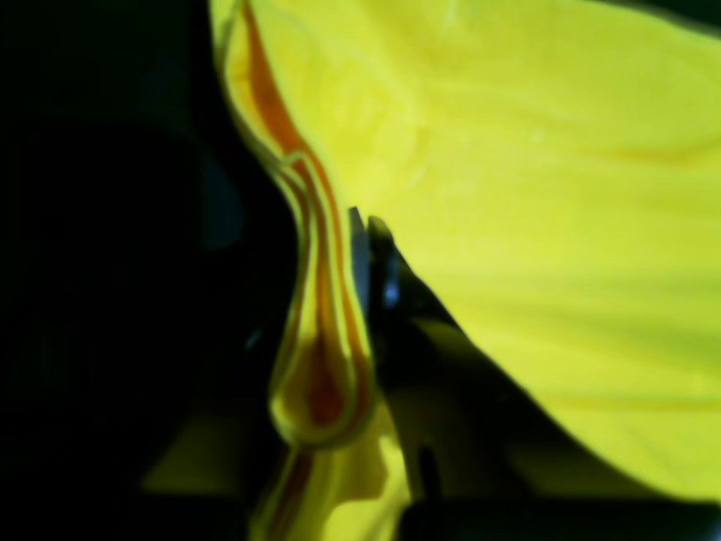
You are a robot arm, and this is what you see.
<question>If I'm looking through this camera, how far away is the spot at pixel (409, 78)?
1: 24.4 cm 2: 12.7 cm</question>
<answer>2</answer>
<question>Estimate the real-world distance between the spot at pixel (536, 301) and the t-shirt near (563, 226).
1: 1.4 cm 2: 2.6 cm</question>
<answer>2</answer>
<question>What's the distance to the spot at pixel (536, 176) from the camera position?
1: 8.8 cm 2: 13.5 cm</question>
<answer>2</answer>
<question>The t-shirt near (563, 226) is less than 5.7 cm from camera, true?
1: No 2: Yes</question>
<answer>1</answer>
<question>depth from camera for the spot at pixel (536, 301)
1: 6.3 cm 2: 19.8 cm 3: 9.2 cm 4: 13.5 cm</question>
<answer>4</answer>
